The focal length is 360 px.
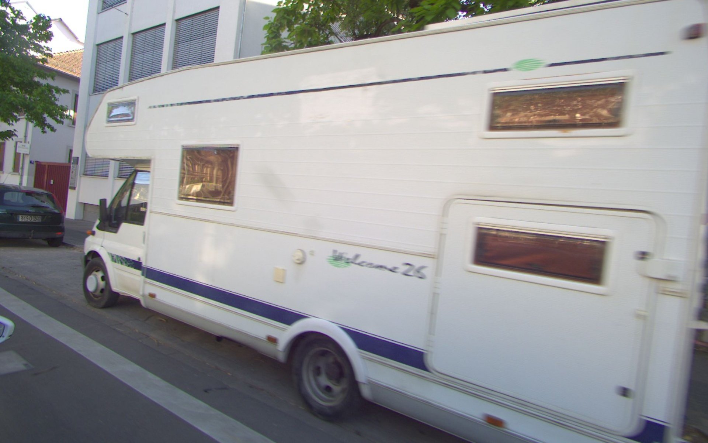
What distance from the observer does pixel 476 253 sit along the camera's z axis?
225 cm

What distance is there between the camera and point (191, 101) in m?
3.76

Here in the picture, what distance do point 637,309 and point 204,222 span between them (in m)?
3.40

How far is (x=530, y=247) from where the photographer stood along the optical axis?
210 cm

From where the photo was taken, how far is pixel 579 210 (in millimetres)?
1972

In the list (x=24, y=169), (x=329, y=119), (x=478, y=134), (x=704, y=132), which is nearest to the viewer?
(x=704, y=132)

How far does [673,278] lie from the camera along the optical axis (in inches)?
68.8

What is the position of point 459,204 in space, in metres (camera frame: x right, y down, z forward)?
(0.66, -0.16, 2.29)

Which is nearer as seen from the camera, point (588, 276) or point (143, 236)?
point (588, 276)

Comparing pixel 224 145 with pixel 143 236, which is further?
pixel 143 236

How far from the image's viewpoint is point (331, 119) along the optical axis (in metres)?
2.83

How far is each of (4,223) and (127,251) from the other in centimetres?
636

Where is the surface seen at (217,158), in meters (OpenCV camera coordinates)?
(-1.34, -0.68, 3.53)

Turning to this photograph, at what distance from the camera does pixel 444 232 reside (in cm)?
235

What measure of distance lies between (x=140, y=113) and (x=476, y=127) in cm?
385

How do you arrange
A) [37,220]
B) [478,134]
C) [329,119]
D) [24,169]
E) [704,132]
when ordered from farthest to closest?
[24,169]
[37,220]
[329,119]
[478,134]
[704,132]

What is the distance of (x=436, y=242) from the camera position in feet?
7.83

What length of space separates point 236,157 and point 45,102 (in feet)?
44.6

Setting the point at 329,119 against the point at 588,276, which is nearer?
the point at 588,276

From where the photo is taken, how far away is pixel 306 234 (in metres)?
2.93

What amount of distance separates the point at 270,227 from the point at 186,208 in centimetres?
118

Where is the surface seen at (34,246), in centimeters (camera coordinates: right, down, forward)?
(-841, 37, 954)

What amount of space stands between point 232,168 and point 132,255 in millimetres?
2077
